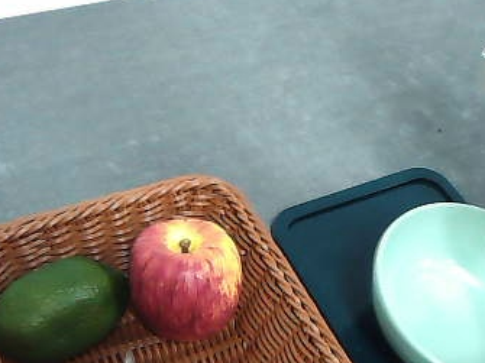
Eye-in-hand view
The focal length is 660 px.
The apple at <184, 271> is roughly 6.6 cm across.
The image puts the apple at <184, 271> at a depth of 38.3 cm.
